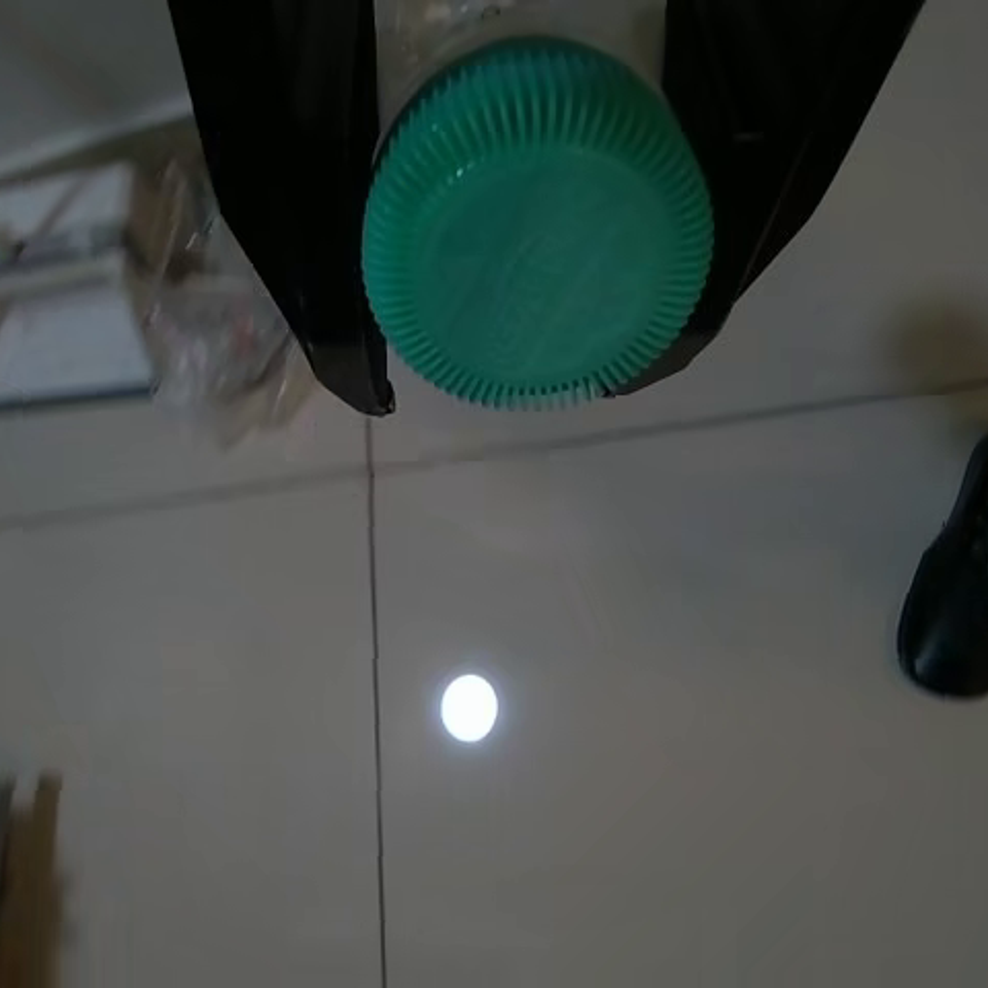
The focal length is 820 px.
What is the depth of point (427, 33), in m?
0.07
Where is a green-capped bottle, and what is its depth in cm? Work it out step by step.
Position in the image: (536, 252)
Endpoints: (365, 222), (713, 222)
Span in pixels = 713 − 365 = 348 px
Actual span ≈ 2.9 cm
Depth = focal length × actual span ÷ span in pixels = 820 × 2.9 ÷ 348 = 6.8 cm
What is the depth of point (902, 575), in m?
0.54
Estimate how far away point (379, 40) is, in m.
0.07
